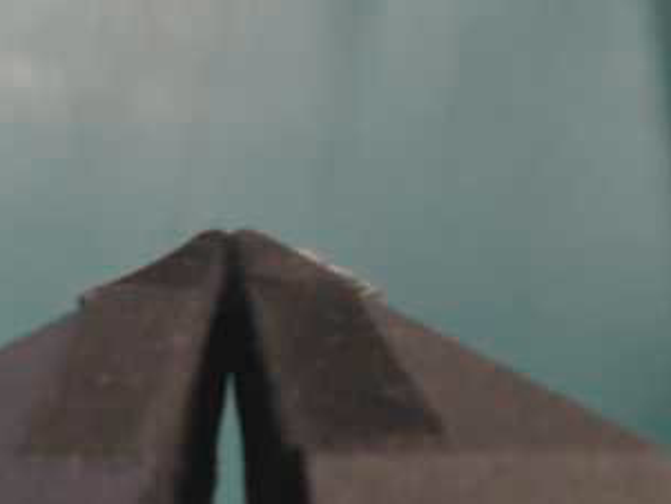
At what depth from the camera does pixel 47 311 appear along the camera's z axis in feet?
1.156

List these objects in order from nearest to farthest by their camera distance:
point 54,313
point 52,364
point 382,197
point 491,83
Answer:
point 52,364 < point 54,313 < point 382,197 < point 491,83

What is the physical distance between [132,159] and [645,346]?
14.3 cm

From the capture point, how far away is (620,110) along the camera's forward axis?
0.416 m

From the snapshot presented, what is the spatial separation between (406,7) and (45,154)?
12.1cm

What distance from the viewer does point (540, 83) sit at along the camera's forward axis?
16.48 inches

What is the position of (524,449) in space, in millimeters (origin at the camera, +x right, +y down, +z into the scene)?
(11, 11, 83)

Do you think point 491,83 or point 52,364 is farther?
point 491,83

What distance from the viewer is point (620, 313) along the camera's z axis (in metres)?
0.376

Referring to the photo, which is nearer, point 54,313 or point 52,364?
point 52,364

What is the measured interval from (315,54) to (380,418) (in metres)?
0.332

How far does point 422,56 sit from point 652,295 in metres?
0.097

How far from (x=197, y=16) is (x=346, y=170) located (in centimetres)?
6.9

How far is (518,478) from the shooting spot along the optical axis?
0.262 ft

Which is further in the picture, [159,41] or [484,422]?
[159,41]

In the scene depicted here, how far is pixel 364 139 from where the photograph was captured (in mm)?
398

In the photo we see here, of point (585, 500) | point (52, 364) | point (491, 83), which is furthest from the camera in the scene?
point (491, 83)

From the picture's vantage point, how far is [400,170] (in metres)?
0.393

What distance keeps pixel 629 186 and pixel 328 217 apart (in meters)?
0.085

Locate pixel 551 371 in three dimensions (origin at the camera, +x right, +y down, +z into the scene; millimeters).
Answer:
(54, 30, 363)

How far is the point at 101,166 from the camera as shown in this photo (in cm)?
38.0

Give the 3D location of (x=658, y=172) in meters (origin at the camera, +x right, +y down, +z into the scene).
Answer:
(0.089, -0.022, 0.405)

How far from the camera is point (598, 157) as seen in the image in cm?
40.5
